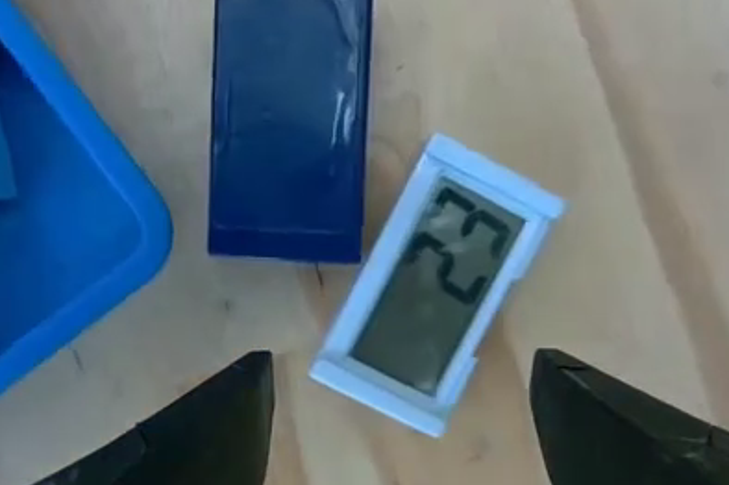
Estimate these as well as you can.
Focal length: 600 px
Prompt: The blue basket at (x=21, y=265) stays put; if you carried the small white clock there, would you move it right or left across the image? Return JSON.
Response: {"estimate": "left"}

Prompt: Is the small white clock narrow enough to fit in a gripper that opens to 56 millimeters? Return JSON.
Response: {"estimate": true}

